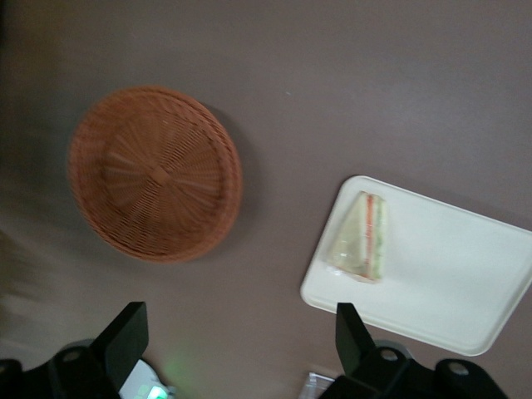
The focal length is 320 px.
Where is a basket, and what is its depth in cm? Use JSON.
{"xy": [155, 174], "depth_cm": 56.6}
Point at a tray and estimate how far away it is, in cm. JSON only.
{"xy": [457, 276], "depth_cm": 58.4}
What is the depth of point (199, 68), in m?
0.526
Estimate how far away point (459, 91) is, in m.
0.504
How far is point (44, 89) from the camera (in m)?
0.556
